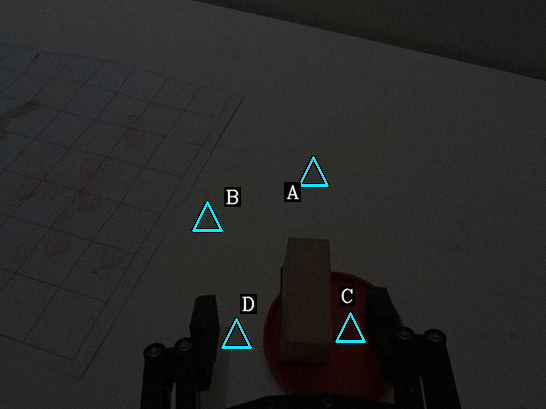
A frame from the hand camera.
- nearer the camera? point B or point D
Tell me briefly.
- Point D.
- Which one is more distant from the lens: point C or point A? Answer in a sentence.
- The more distant is point A.
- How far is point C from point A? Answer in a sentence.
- I'd say 10.3 centimeters.
